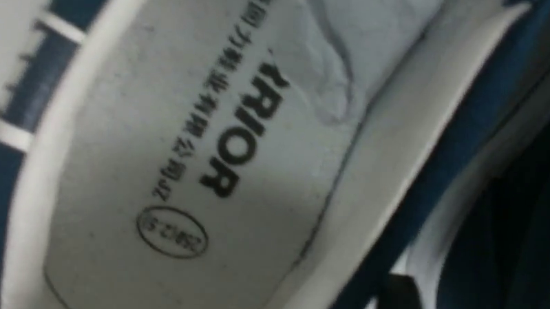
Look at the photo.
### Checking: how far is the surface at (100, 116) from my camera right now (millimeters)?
About 137mm from the camera.

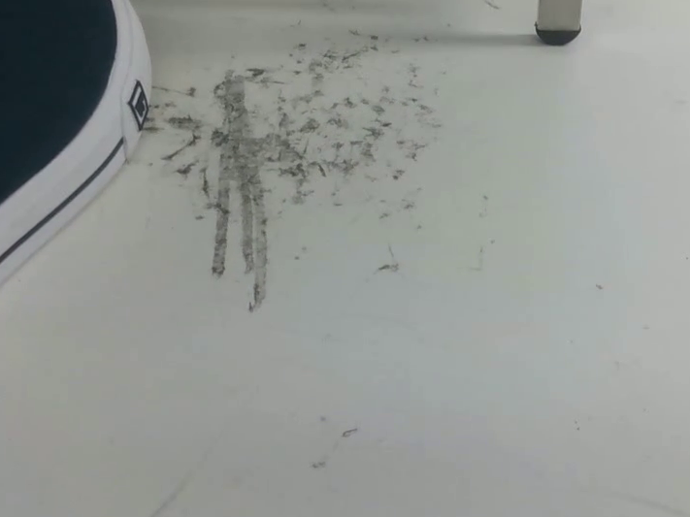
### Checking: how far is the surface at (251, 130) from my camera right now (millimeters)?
About 377mm from the camera.

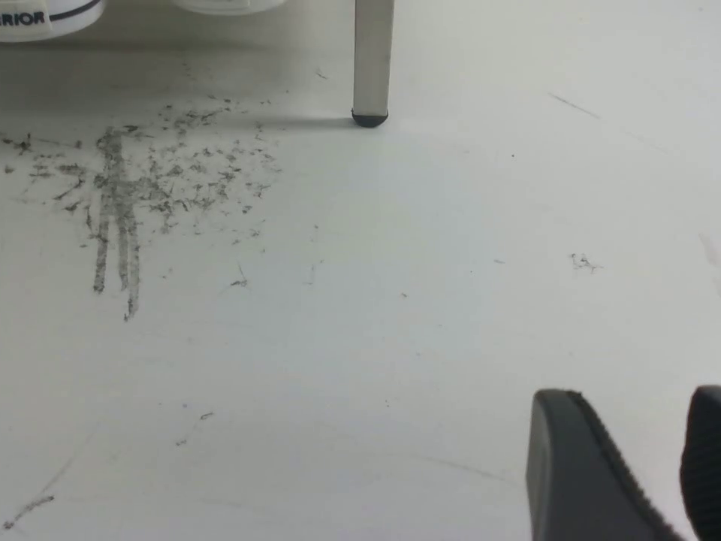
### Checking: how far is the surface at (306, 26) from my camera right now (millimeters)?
About 503mm from the camera.

